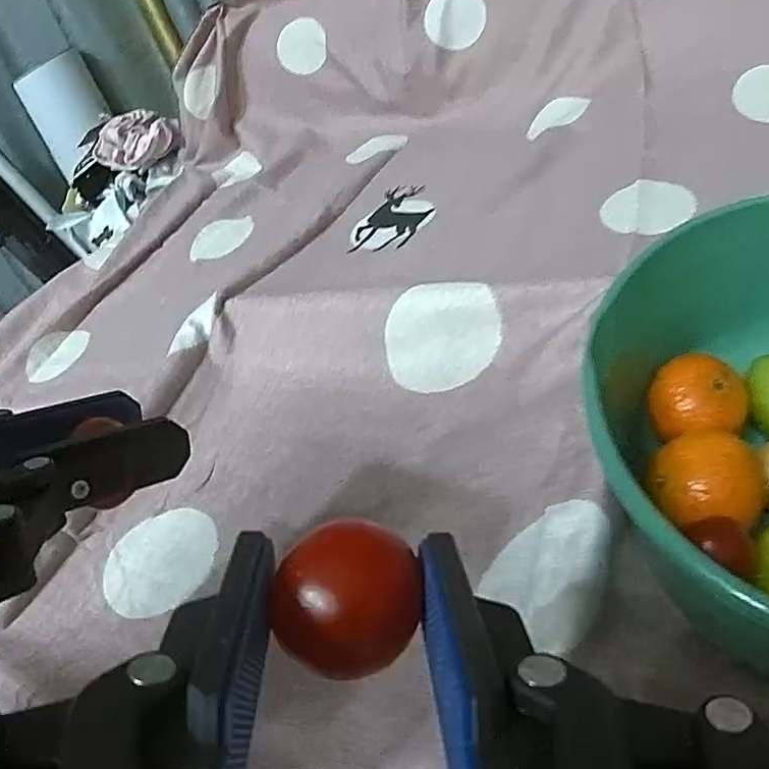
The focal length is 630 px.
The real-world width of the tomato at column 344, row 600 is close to 1 in.
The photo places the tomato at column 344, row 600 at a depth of 4 in.
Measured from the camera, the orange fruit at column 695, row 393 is 8 in away.
